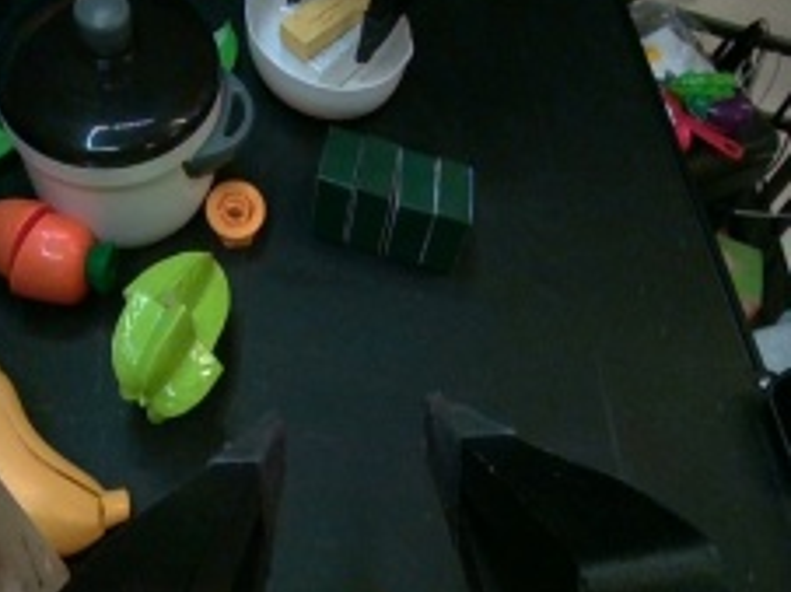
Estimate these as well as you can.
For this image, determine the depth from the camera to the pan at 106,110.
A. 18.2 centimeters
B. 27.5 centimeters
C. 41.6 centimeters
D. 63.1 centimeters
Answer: B
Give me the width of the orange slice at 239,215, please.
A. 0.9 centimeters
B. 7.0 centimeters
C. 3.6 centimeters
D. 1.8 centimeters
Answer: C
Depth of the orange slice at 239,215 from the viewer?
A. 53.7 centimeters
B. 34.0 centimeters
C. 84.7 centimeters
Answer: B
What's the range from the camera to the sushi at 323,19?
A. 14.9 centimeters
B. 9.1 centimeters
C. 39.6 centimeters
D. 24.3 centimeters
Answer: C
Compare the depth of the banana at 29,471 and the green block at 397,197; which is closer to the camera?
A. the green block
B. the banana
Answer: B
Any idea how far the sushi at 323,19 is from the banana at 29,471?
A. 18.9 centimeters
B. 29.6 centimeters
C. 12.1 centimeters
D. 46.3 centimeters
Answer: B
